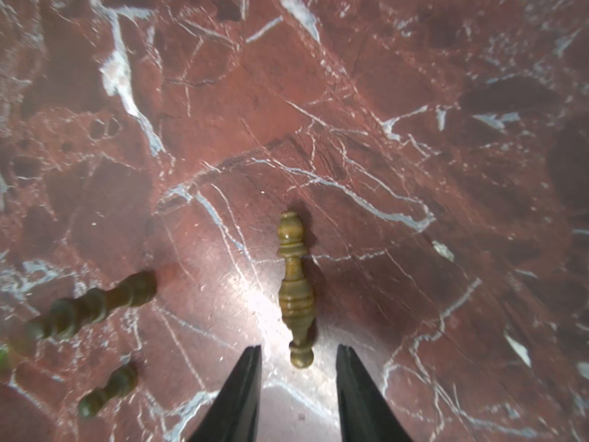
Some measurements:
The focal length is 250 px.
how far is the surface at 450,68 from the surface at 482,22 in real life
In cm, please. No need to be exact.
2cm

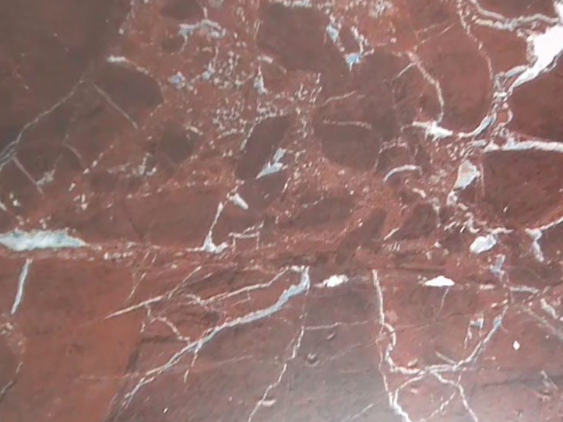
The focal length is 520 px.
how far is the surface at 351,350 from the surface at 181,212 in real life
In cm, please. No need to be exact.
10cm

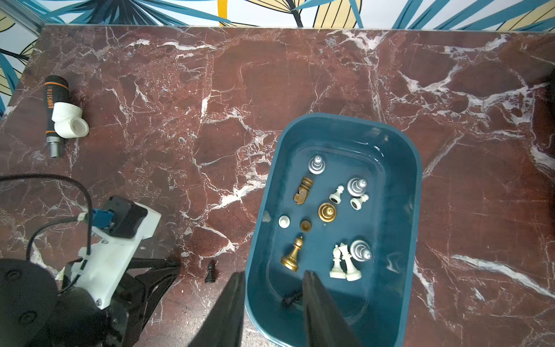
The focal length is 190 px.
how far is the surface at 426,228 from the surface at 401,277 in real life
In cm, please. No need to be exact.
10cm

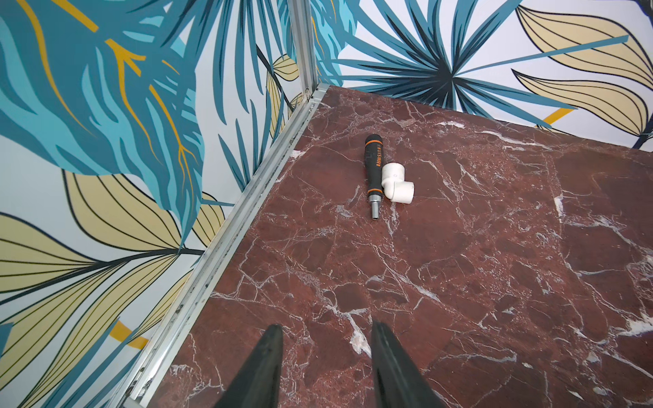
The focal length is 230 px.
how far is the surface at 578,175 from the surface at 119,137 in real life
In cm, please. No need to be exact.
67cm

